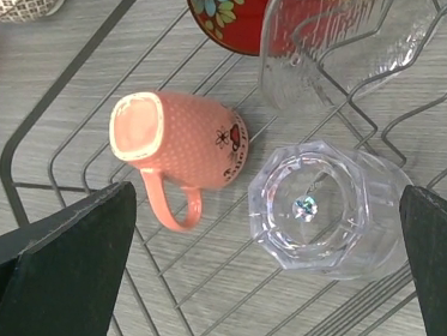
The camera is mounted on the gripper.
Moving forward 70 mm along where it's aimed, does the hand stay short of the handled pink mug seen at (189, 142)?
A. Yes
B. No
A
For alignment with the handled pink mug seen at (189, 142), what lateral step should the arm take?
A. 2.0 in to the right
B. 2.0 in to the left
B
